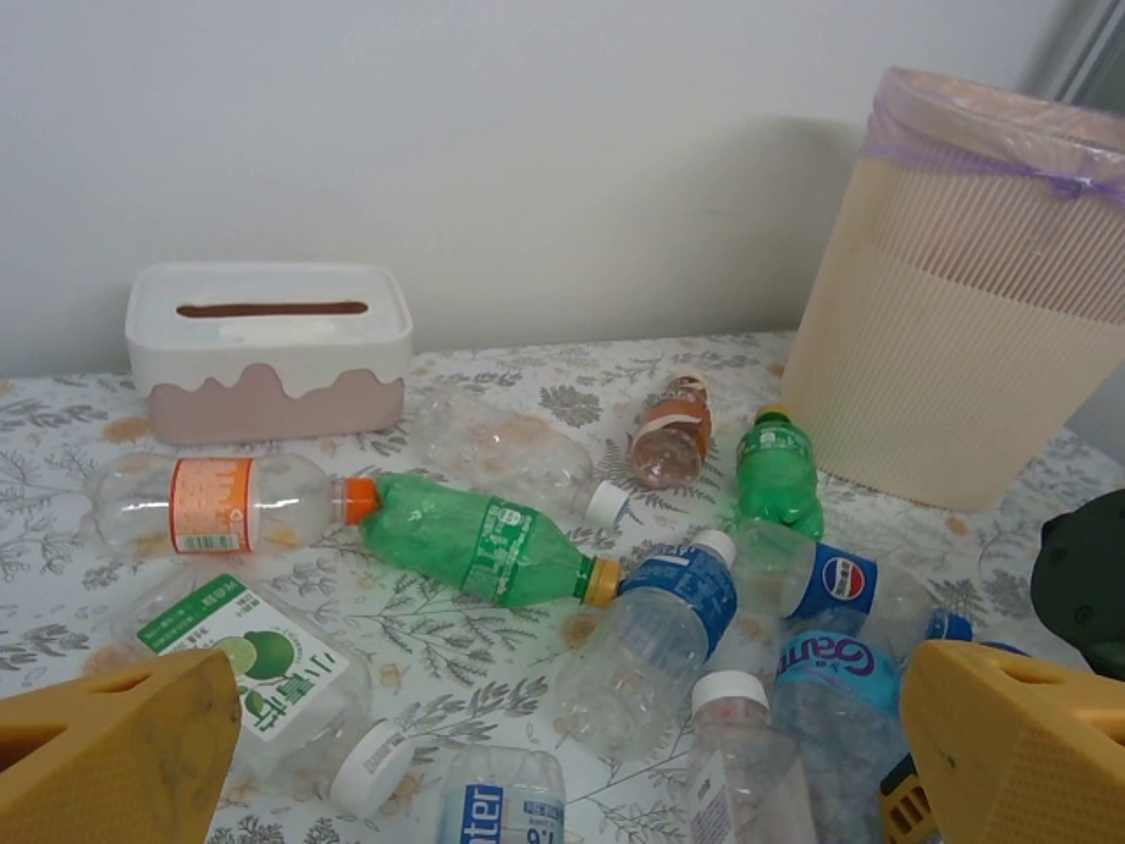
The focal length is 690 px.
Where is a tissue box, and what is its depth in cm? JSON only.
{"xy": [248, 352], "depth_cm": 46.5}
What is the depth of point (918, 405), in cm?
54.8
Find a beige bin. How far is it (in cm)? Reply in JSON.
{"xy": [962, 324], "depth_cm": 50.0}
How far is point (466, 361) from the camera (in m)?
0.656
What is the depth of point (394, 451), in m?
0.537
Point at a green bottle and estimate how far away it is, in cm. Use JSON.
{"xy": [494, 549], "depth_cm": 40.8}
